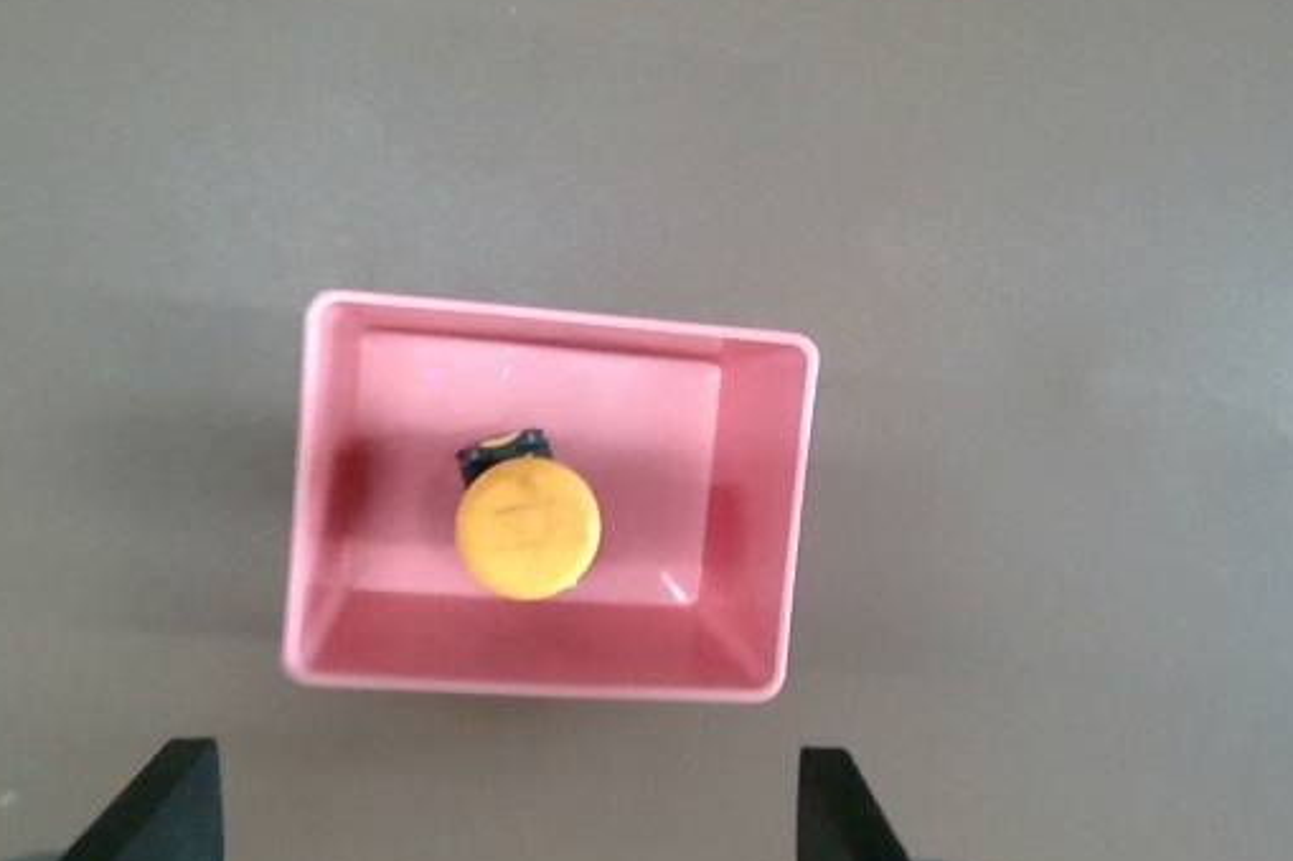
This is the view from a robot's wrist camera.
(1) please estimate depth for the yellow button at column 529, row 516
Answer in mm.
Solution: I'd estimate 264 millimeters.
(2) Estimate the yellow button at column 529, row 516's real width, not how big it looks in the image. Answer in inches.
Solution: Around 1.5 inches, I'd say.
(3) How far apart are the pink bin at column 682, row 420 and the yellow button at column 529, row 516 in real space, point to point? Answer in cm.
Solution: Somewhere around 10.3 centimeters.
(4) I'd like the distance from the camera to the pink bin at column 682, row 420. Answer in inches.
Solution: It's roughly 13.8 inches from the lens.
